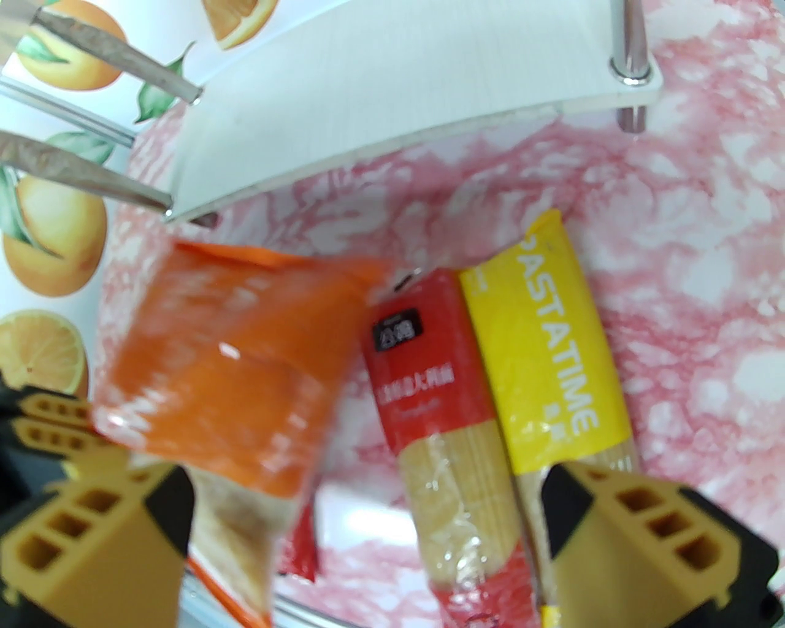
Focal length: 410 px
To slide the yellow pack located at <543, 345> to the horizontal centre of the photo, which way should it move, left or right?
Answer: Left
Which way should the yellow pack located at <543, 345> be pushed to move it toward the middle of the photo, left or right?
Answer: Left
